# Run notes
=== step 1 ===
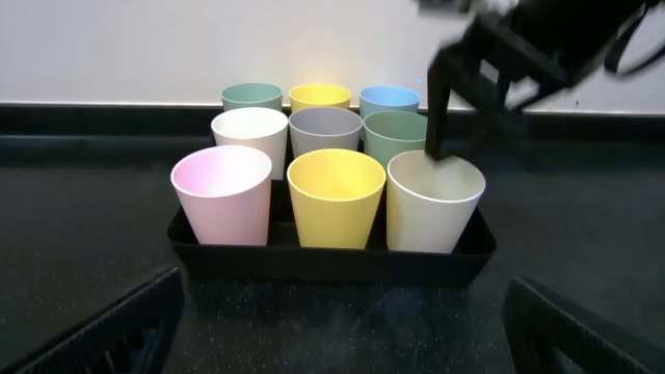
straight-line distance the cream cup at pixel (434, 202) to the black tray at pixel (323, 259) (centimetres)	9.3
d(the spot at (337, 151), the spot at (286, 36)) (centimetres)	22.4
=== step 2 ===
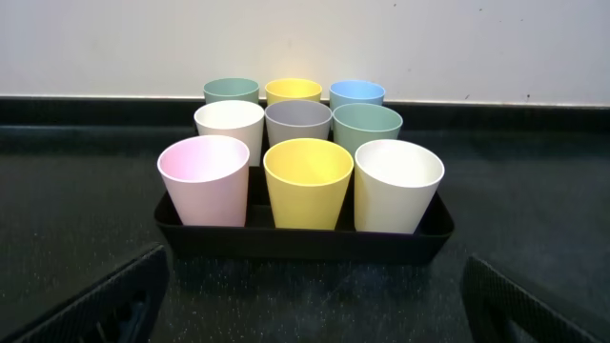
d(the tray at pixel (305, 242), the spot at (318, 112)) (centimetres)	16.4
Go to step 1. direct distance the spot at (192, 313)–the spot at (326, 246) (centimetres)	11.2
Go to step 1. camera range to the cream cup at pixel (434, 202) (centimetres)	23.4
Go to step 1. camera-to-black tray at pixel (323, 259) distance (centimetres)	26.0
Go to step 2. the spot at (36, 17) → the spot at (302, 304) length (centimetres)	50.1
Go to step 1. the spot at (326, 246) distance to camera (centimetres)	26.3
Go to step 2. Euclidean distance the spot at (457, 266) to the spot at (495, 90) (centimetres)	34.3
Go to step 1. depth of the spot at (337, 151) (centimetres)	28.4
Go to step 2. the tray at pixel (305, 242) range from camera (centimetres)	26.4
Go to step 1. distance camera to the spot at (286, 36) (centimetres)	42.7
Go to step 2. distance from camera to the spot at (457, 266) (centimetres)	28.0
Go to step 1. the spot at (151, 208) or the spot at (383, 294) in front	spot at (383, 294)
